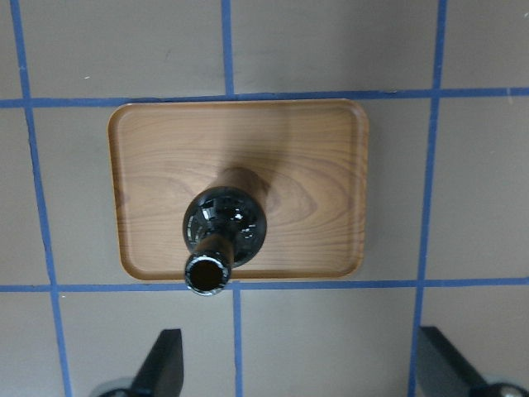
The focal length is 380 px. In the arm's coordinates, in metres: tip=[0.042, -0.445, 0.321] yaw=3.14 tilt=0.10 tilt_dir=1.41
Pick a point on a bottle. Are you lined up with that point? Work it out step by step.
Bottle: pixel (225, 219)
Where the gripper would land: (280, 194)
Error right in the image ≈ -0.048 m
Error up in the image ≈ 0.013 m, ignoring height (the point only appears below the landing spot because of the viewpoint)
Image right, in the arm's axes = (cos(yaw), sin(yaw)) = (cos(3.14), sin(3.14)) = (-1.000, 0.002)
Image up, in the arm's axes = (-sin(yaw), cos(yaw)) = (-0.002, -1.000)
Move = error right · image right + error up · image up = -0.048 · (-1.000, 0.002) + 0.013 · (-0.002, -1.000) = (0.048, -0.013) m
Goal = tip + move = (0.042, -0.445) + (0.048, -0.013) = (0.090, -0.458) m
Length of the move = √(0.048² + (-0.013)²) = 0.050 m
Lined up (within 0.02 m)? 0.050 ≥ 0.02, so no
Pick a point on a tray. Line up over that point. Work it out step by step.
Tray: pixel (306, 146)
Where the gripper would land: (280, 194)
Error right in the image ≈ 0.031 m
Error up in the image ≈ 0.059 m
Image right, in the arm's axes = (cos(yaw), sin(yaw)) = (cos(3.14), sin(3.14)) = (-1.000, 0.002)
Image up, in the arm's axes = (-sin(yaw), cos(yaw)) = (-0.002, -1.000)
Move = error right · image right + error up · image up = 0.031 · (-1.000, 0.002) + 0.059 · (-0.002, -1.000) = (-0.031, -0.059) m
Goal = tip + move = (0.042, -0.445) + (-0.031, -0.059) = (0.011, -0.504) m
Length of the move = √((-0.031)² + (-0.059)²) = 0.067 m
Lined up already (within 0.02 m)? 0.067 ≥ 0.02, so no
